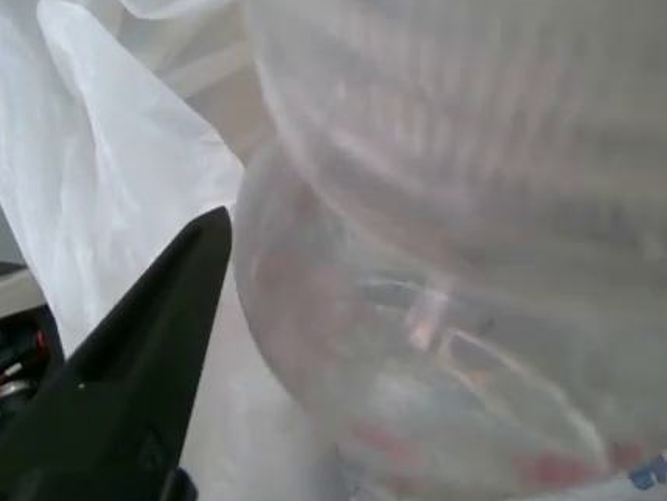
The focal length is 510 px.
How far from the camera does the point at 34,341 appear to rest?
2.409 ft

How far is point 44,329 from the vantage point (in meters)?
0.733

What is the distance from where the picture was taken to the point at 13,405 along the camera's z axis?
70.6 centimetres

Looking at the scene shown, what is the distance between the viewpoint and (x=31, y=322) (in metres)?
0.745
